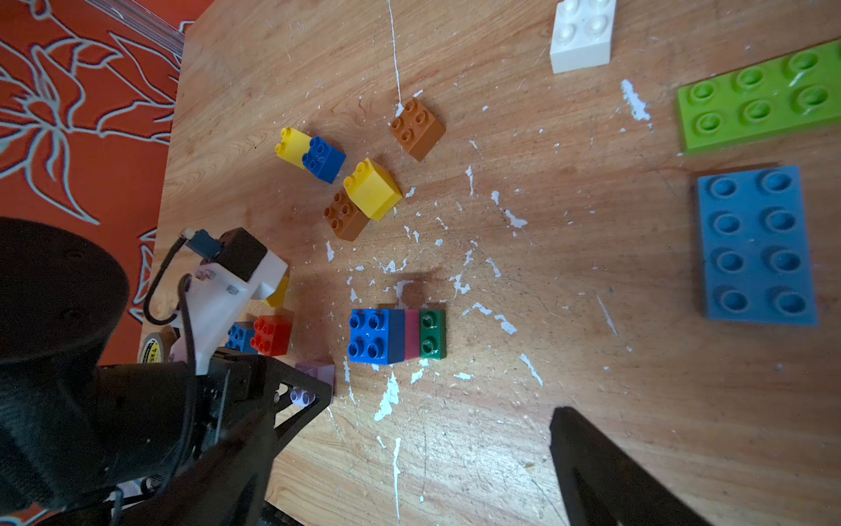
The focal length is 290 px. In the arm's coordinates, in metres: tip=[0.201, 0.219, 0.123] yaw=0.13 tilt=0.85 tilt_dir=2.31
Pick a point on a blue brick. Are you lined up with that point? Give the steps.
Blue brick: at (751, 211)
Spot straight below the gripper: (509, 373)
Error right in the picture ≈ 0.115 m
Error up in the picture ≈ 0.077 m
Picture right, in the arm's axes = (cos(yaw), sin(yaw)) = (cos(0.13), sin(0.13)) = (0.992, 0.130)
Picture up, in the arm's axes = (-sin(yaw), cos(yaw)) = (-0.130, 0.992)
Move = error right · picture right + error up · picture up = 0.115 · (0.992, 0.130) + 0.077 · (-0.130, 0.992) = (0.104, 0.091) m
New position = tip + move = (0.201, 0.219) + (0.104, 0.091) = (0.305, 0.310) m
Distance to move = √(0.104² + 0.091²) = 0.138 m
Lined up (within 0.02 m)? 0.138 ≥ 0.02, so no
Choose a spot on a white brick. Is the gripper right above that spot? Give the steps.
White brick: at (582, 33)
Spot straight below the gripper: (509, 373)
Error right in the picture ≈ 0.060 m
Error up in the picture ≈ 0.186 m
Picture right, in the arm's axes = (cos(yaw), sin(yaw)) = (cos(0.13), sin(0.13)) = (0.992, 0.130)
Picture up, in the arm's axes = (-sin(yaw), cos(yaw)) = (-0.130, 0.992)
Move = error right · picture right + error up · picture up = 0.060 · (0.992, 0.130) + 0.186 · (-0.130, 0.992) = (0.035, 0.192) m
New position = tip + move = (0.201, 0.219) + (0.035, 0.192) = (0.236, 0.411) m
Distance to move = √(0.035² + 0.192²) = 0.195 m
Lined up (within 0.02 m)? 0.195 ≥ 0.02, so no
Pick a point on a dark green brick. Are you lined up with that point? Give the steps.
Dark green brick: at (433, 318)
Spot straight below the gripper: (509, 373)
Error right in the picture ≈ -0.048 m
Error up in the picture ≈ 0.033 m
Picture right, in the arm's axes = (cos(yaw), sin(yaw)) = (cos(0.13), sin(0.13)) = (0.992, 0.130)
Picture up, in the arm's axes = (-sin(yaw), cos(yaw)) = (-0.130, 0.992)
Move = error right · picture right + error up · picture up = -0.048 · (0.992, 0.130) + 0.033 · (-0.130, 0.992) = (-0.052, 0.026) m
New position = tip + move = (0.201, 0.219) + (-0.052, 0.026) = (0.149, 0.245) m
Distance to move = √((-0.052)² + 0.026²) = 0.058 m
Lined up (within 0.02 m)? 0.058 ≥ 0.02, so no
